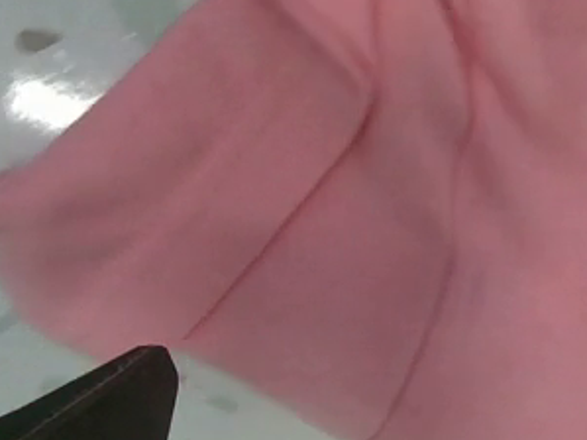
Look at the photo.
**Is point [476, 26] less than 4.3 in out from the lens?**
no

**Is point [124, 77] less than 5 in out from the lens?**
no

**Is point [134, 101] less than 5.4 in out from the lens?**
no

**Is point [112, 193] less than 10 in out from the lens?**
yes

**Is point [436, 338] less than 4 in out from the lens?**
no

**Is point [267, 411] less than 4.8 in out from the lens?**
no

